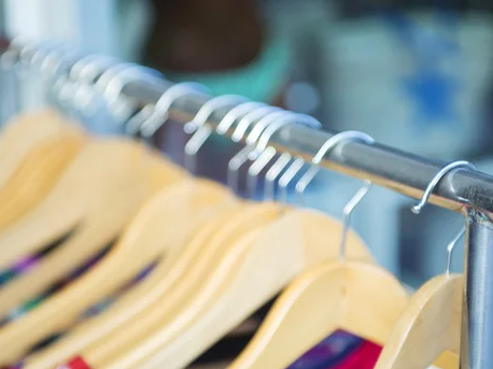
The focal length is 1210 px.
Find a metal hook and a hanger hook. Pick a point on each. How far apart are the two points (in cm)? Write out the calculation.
Metal hook: at (267, 137), depth: about 96.1 cm
Hanger hook: at (229, 124), depth: about 101.4 cm
Difference across the image: about 3.5 cm
Depth difference = 101.4 - 96.1 = 5.3 cm
Distance = sqrt(difference across the image^2 + depth difference^2) = sqrt(3.5^2 + 5.3^2) = 6.4 cm
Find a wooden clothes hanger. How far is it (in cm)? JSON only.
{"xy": [156, 285], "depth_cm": 103.7}
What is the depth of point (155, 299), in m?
1.022
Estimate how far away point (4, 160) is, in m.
1.346
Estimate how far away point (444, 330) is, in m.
0.848
